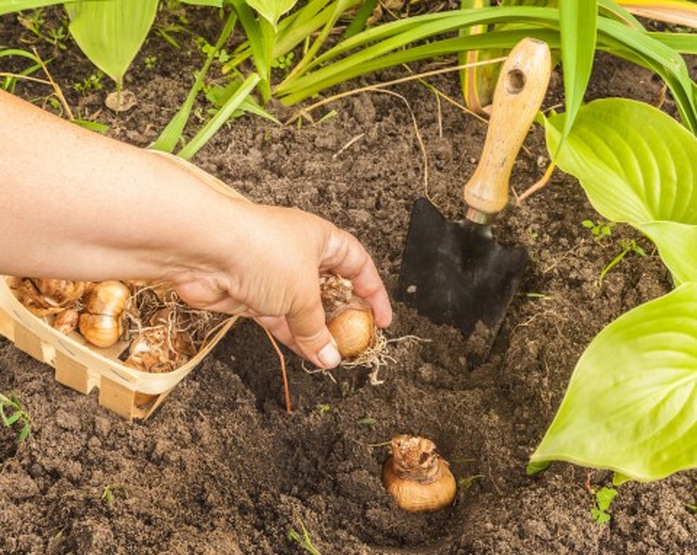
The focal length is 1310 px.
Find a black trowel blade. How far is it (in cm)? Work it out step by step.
Pixel: (458, 272)
Opposite edges: (408, 230), (504, 311)
Size in the image = √((504 - 408)² + (311 - 230)²) = 126 px
Real size ≈ 8.8 cm
Distance from the camera = focal length × real size / size in the image = 1310 × 8.8 / 126 = 91.5 cm
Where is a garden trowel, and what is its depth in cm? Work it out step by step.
Pixel: (469, 246)
Opposite edges: (443, 321), (533, 39)
Size in the image = √((533 - 443)² + (321 - 39)²) = 296 px
Real size ≈ 20.4 cm
Distance from the camera = focal length × real size / size in the image = 1310 × 20.4 / 296 = 90.3 cm
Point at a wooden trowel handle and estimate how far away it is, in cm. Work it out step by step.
Pixel: (508, 127)
Opposite edges: (477, 221), (536, 39)
Size in the image = √((536 - 477)² + (221 - 39)²) = 191 px
Real size ≈ 11.9 cm
Distance from the camera = focal length × real size / size in the image = 1310 × 11.9 / 191 = 81.6 cm
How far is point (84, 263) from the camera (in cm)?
69.4
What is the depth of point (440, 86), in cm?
102.2
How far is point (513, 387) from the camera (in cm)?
88.7
